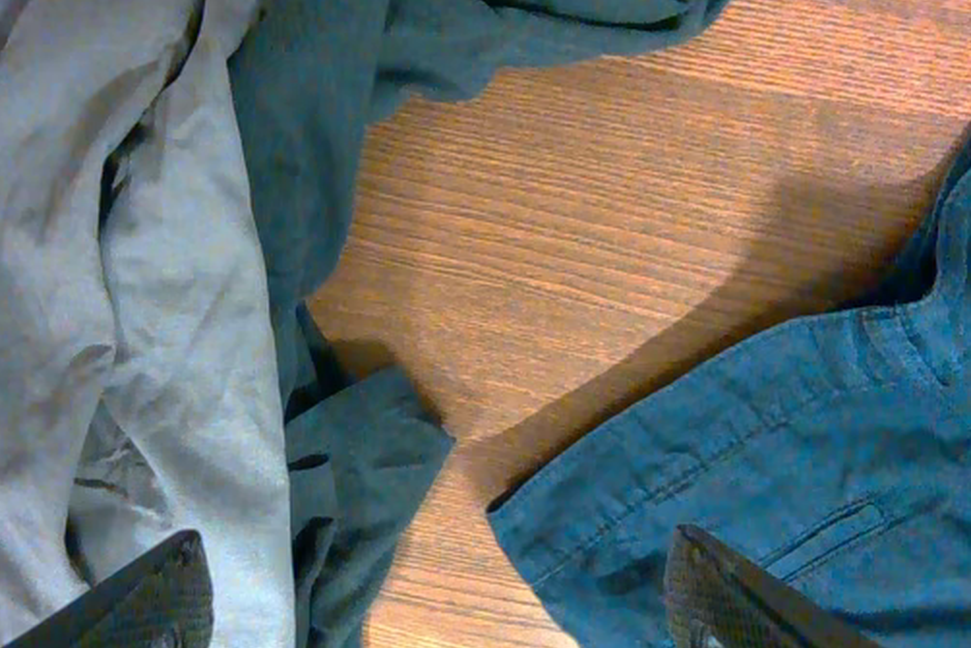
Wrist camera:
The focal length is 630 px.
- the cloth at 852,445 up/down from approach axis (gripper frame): down by 0.091 metres
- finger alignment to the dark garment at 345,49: left by 0.033 metres, then up by 0.067 metres
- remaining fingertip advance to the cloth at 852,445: 0.156 metres
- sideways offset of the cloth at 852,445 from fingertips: right by 0.180 metres
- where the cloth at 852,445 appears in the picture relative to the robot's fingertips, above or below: above
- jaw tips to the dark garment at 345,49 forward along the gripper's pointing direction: 0.165 metres
